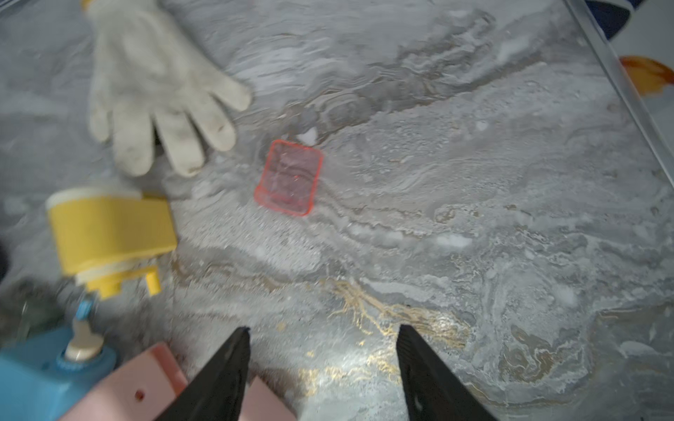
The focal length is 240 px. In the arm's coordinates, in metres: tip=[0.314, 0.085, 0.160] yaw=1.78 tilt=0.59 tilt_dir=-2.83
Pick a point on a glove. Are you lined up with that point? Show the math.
Glove: at (146, 72)
Going straight down, the gripper lands at: (338, 278)
Offset right in the image ≈ -0.202 m
Offset up in the image ≈ 0.199 m
Image right, in the arm's axes = (cos(yaw), sin(yaw)) = (cos(1.78), sin(1.78)) = (-0.208, 0.978)
Image up, in the arm's axes = (-sin(yaw), cos(yaw)) = (-0.978, -0.208)
Move = offset right × image right + offset up × image up = -0.202 × (-0.208, 0.978) + 0.199 × (-0.978, -0.208) = (-0.153, -0.239) m
Target = tip + move = (0.314, 0.085) + (-0.153, -0.239) = (0.161, -0.154) m
Distance to move = √((-0.153)² + (-0.239)²) = 0.284 m
Lined up (within 0.02 m)? 0.284 ≥ 0.02, so no
